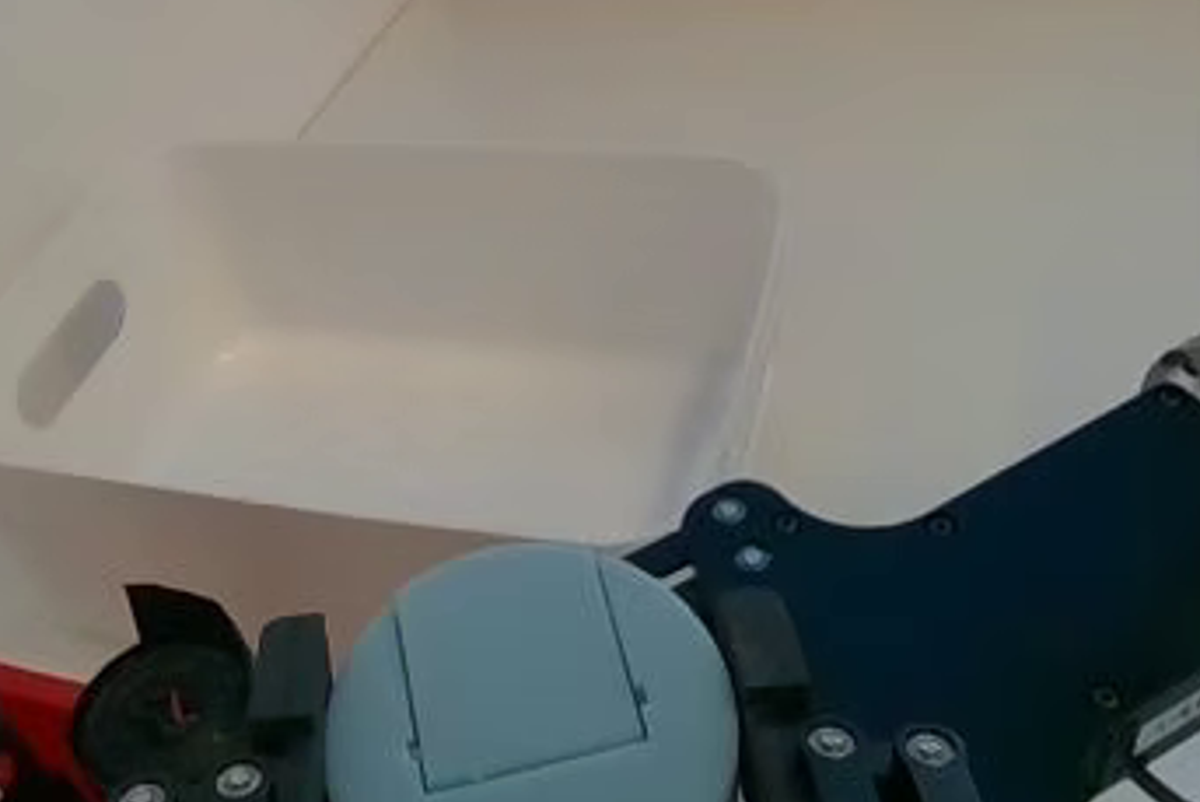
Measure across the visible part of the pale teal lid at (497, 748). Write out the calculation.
Physical size ≈ 4.9 cm
Edge pixels: (328, 761), (733, 730)
Size in pixels = √((733 − 328)² + (761 − 730)²) = 406 px
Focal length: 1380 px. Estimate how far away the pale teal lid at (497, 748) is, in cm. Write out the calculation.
Distance = focal length × physical size / size in pixels = 1380 × 4.9 / 406 = 16.7 cm
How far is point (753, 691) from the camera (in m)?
0.165
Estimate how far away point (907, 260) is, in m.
0.646
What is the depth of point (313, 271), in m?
0.640
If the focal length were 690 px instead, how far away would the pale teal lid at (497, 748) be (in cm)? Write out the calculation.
Distance = focal length × physical size / size in pixels = 690 × 4.9 / 406 = 8.3 cm
